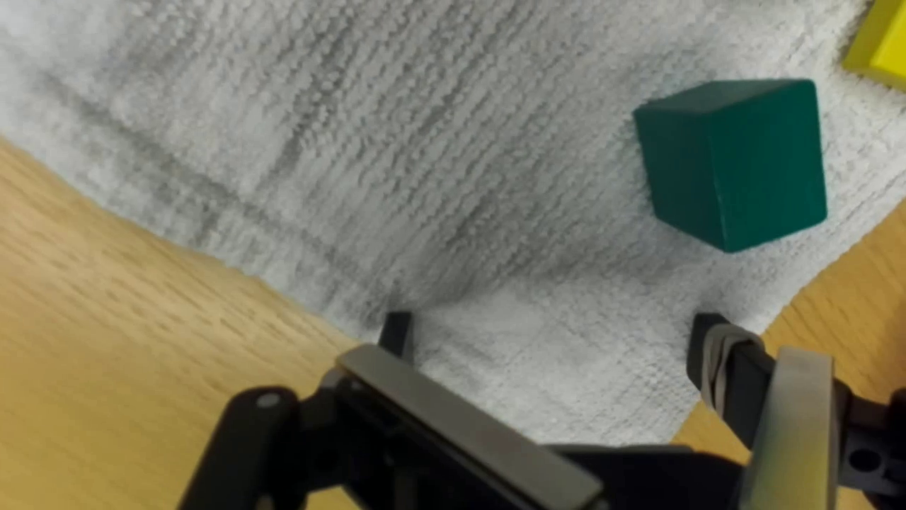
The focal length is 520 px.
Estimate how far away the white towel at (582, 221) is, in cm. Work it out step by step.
Actual span: about 20.8 cm
Edge pixels: (136, 221), (878, 221)
Span in pixels = 878 - 136 = 742 px
Depth = focal length * actual span / span in pixels = 520 * 20.8 / 742 = 14.6 cm
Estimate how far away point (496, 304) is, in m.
0.157
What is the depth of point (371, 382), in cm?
10.9
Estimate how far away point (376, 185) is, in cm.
14.4
